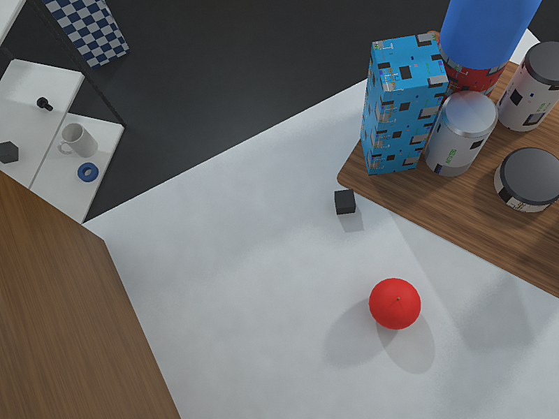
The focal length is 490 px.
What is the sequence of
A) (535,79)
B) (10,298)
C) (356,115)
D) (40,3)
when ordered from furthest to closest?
(40,3), (356,115), (535,79), (10,298)

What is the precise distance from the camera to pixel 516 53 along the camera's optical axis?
75.2 centimetres

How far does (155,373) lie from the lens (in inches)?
23.97

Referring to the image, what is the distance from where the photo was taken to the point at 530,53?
0.608m

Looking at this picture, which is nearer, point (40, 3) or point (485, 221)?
point (485, 221)

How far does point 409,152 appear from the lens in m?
0.647

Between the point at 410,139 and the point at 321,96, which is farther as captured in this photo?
the point at 321,96

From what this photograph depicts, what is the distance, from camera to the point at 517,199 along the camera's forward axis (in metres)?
0.637

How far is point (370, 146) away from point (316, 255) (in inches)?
6.41

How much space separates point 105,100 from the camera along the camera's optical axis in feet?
5.124

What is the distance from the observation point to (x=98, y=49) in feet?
5.768

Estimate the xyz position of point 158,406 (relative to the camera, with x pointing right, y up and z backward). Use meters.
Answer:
(-0.138, -0.226, -0.558)

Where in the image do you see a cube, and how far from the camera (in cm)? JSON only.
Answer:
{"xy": [344, 202], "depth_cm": 66.6}

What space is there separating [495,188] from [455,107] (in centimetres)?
15.1

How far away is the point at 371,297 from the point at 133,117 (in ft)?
4.488

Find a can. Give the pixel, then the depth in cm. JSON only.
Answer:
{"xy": [528, 179], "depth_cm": 64.1}

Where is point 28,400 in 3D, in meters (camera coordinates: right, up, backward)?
(-0.173, -0.131, -0.335)

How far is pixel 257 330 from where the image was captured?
64.2 centimetres

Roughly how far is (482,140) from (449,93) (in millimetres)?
78
